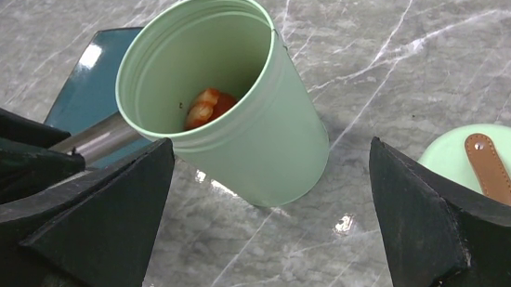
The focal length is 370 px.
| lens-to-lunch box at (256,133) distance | 21.8 cm. |
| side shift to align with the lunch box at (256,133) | 1.0 cm to the left. |
